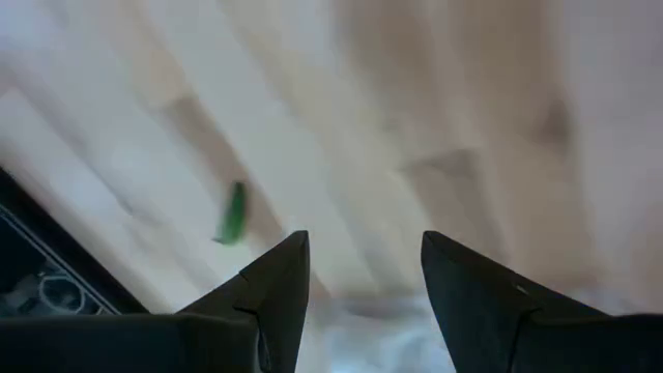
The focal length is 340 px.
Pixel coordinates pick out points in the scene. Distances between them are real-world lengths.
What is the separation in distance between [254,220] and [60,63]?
0.156 metres

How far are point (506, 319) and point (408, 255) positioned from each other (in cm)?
15.6

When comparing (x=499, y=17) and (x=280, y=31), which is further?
(x=280, y=31)

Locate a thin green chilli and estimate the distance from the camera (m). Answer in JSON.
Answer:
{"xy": [233, 211], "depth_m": 0.232}

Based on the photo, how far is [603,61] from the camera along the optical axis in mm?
133

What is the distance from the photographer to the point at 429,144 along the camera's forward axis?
0.172m

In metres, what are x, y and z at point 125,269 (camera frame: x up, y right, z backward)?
(-0.078, -0.204, -0.325)

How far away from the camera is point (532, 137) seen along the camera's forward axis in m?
0.156

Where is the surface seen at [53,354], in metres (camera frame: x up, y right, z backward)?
(-0.018, -0.031, -0.037)

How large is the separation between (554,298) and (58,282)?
0.420 metres

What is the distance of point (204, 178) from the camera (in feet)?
0.751

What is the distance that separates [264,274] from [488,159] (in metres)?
0.135

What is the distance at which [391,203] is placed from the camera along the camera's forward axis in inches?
7.81

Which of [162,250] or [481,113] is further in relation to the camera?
[162,250]

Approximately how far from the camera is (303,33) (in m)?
0.159

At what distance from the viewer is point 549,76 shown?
5.54 inches

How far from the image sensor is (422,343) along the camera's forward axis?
261 mm

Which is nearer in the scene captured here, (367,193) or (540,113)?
(540,113)
